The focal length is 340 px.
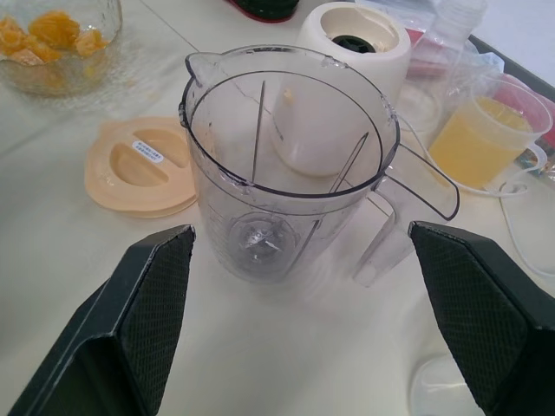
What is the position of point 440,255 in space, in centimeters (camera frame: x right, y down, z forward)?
(4.0, 1.2, 8.3)

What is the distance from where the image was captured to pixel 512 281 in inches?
2.48

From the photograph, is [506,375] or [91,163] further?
[91,163]

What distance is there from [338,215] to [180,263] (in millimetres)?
120

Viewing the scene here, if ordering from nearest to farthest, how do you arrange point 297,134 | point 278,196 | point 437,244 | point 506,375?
1. point 506,375
2. point 437,244
3. point 278,196
4. point 297,134

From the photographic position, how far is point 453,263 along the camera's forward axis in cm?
7.8

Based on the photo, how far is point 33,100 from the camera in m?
0.392

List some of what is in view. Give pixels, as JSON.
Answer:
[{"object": "clear glass bowl", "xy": [77, 75]}]

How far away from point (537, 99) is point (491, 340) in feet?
1.431

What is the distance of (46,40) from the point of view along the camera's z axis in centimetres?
42.2

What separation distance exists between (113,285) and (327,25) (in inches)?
14.34

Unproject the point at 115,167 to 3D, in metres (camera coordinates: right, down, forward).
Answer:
(-0.163, -0.041, 0.342)

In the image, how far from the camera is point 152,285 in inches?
2.67

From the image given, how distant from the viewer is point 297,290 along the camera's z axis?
320 millimetres

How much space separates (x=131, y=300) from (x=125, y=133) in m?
0.342

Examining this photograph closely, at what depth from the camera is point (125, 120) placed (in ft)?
1.309

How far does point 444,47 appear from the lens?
42.1cm

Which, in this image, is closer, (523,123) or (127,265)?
(127,265)
